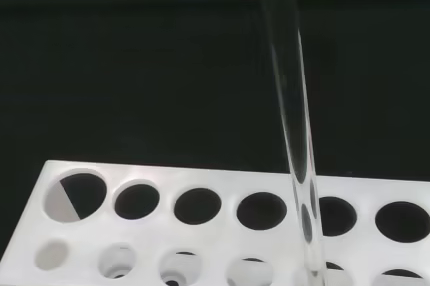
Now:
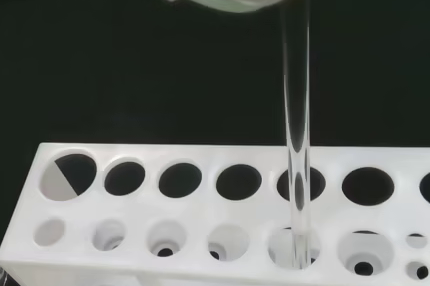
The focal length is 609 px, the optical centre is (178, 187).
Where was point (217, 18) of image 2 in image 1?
[231, 45]
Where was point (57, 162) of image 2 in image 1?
[63, 181]
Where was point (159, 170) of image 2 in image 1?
[175, 194]
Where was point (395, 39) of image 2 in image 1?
[416, 75]
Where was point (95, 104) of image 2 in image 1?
[101, 126]
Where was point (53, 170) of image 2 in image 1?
[58, 190]
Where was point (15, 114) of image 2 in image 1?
[16, 132]
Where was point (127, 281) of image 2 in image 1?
out of view
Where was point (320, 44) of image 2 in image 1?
[338, 76]
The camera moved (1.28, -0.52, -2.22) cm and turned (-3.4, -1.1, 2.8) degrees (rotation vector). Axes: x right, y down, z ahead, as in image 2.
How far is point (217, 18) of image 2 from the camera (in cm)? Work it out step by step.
Match in image 1: (231, 45)
Lens distortion: small
Corrected for the turn = (231, 45) rotated by (3.4, 1.1, -2.8) degrees = (236, 3)
Parallax in x = 236 − 217 = 19 px
Pixels from centre = 236 − 178 = 58 px
Depth = (focal length × move right − pixels from centre × move ahead) / parallax = (609 × 1.28 − 58 × (-2.22)) / 19 = (779.52 − (-128.76)) / 19 = 908.28 / 19 = 47.8 cm
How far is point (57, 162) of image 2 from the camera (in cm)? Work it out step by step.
Match in image 1: (63, 181)
Lens distortion: small
Corrected for the turn = (63, 181) rotated by (3.4, 1.1, -2.8) degrees = (74, 150)
Parallax in x = 74 − 57 = 17 px
Pixels from centre = 74 − 178 = -104 px
Depth = (focal length × move right − pixels from centre × move ahead) / parallax = (609 × 1.28 − (-104) × (-2.22)) / 17 = (779.52 − 230.88) / 17 = 548.64 / 17 = 32.3 cm
